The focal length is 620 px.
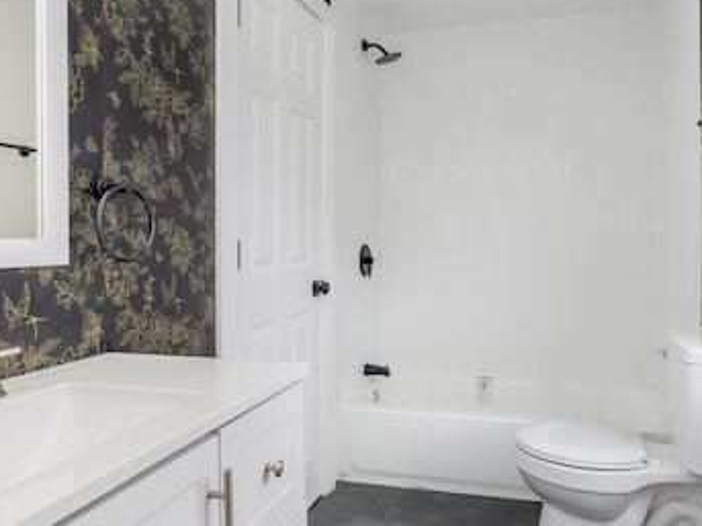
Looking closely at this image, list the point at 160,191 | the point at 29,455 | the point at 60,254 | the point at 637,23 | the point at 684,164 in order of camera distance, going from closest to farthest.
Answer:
the point at 29,455, the point at 60,254, the point at 160,191, the point at 684,164, the point at 637,23

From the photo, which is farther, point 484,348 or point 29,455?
point 484,348

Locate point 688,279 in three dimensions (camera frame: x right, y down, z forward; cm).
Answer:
(137, 6, 243)

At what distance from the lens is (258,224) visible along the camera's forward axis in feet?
6.98

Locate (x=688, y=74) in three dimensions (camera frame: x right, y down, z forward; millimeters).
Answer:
(1366, -761, 2371)

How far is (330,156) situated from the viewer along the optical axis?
2.68 metres

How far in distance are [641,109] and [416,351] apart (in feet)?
5.90

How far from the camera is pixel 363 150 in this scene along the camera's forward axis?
3205mm

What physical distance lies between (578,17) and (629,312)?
1.61 m

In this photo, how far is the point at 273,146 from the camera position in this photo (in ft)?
7.25

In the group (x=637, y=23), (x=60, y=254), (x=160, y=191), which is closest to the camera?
(x=60, y=254)

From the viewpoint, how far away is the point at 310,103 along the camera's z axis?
99.1 inches

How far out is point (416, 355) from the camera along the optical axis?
3.55 metres

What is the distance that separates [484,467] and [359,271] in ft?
3.61

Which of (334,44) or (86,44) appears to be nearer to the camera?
(86,44)

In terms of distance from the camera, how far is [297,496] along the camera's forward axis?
4.53 feet

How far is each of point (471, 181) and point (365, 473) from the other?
65.2 inches

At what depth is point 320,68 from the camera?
262 centimetres

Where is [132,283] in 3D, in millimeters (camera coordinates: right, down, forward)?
(-518, 45, 1504)

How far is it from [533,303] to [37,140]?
2.71m

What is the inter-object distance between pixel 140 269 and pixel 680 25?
2381 millimetres

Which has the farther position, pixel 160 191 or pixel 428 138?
pixel 428 138

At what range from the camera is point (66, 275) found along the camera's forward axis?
1.32 meters
